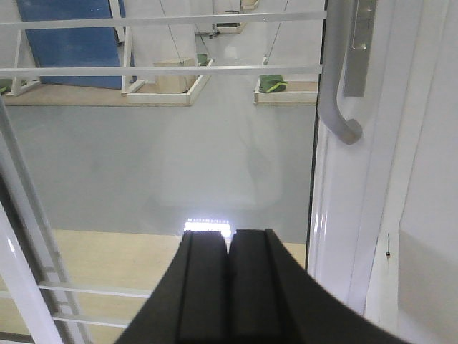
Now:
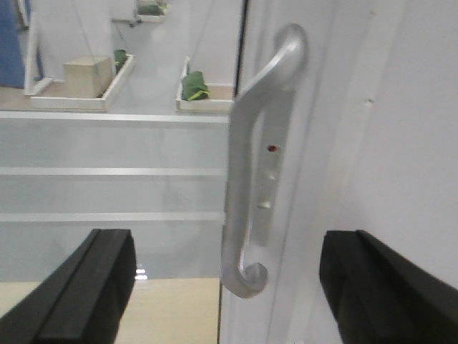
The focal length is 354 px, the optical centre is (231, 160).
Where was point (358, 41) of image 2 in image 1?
out of view
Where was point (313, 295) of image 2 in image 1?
[407, 165]
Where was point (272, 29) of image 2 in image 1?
out of view
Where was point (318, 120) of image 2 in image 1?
out of view
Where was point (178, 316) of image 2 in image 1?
hidden
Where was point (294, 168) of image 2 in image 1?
[392, 4]
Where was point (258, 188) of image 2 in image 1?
[356, 25]
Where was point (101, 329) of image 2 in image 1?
on the gripper
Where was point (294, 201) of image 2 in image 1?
[391, 44]
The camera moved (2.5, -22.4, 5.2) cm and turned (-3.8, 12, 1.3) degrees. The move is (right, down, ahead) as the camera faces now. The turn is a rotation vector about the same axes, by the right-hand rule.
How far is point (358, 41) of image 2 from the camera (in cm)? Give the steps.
Same point in image 1: out of view, so can't triangulate
Depth by eye ≈ 32.0 cm
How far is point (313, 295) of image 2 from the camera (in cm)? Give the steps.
Same point in image 1: (407, 165)
Lens distortion: small
Without the rotation = (407, 165) rotated by (3.8, -12, -1.3) degrees = (322, 139)
Shift in y = 139 - 295 = -156 px
Pixels from centre = 139 - 160 = -21 px
Depth = (focal length × move down - pixels from centre × move ahead) / shift = (354 × (-22.4) - (-21) × 5.2) / (-156) = (-7929.6 - (-109.2)) / (-156) = -7820.4 / (-156) = 50.1 cm
